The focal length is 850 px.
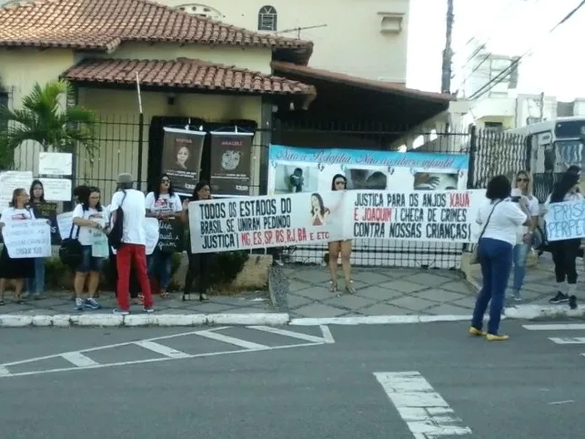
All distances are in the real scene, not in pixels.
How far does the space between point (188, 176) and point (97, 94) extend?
112 inches

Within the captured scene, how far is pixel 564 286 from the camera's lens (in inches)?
452

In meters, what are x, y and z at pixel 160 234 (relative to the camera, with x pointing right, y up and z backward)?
(-1.90, -0.22, -12.31)

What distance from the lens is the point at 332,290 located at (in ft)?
40.4

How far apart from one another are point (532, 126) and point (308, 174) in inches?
287

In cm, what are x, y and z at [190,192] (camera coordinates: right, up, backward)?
(-180, 47, -1510)

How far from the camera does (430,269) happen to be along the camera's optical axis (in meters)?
13.8

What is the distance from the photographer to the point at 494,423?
591 centimetres

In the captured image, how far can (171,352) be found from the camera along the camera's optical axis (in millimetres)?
8924

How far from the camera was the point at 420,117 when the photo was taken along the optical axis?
874 inches

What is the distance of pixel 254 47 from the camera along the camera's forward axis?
56.2 ft

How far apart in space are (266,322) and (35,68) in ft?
25.9

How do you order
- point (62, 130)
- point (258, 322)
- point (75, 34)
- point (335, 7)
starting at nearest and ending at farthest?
point (258, 322)
point (62, 130)
point (75, 34)
point (335, 7)

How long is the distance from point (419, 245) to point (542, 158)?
508 cm

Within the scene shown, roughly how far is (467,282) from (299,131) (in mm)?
3737

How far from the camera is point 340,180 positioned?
1265 centimetres

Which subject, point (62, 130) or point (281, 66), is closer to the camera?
point (62, 130)

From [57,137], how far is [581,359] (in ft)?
27.9

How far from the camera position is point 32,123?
13151 mm

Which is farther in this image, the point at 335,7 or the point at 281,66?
the point at 335,7

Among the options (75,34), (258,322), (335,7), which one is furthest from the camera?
(335,7)

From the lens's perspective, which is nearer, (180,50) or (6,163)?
(6,163)

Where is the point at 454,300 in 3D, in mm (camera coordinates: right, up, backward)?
(2266, -1127, -11987)
